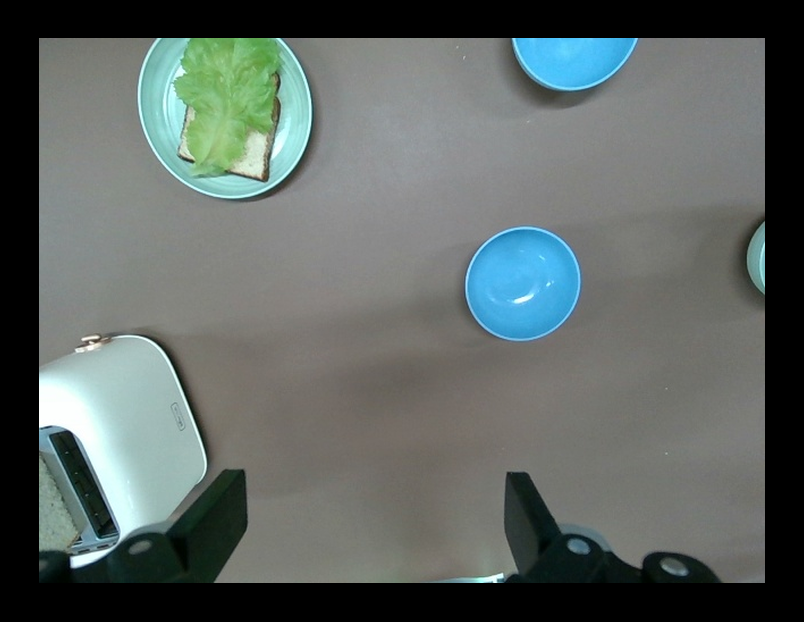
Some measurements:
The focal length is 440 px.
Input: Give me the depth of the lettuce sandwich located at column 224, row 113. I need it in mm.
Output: 490
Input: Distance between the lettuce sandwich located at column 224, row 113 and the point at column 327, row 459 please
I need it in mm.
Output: 463
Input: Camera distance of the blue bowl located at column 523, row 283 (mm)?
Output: 550
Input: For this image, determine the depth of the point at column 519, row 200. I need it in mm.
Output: 537
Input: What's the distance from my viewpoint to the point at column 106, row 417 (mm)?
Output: 446
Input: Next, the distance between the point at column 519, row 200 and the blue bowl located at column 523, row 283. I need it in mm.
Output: 102
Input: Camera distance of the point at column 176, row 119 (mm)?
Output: 513
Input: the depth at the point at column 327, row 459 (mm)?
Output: 626
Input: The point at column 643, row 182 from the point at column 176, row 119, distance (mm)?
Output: 561
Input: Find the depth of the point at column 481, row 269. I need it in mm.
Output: 544
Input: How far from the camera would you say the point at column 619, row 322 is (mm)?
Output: 570
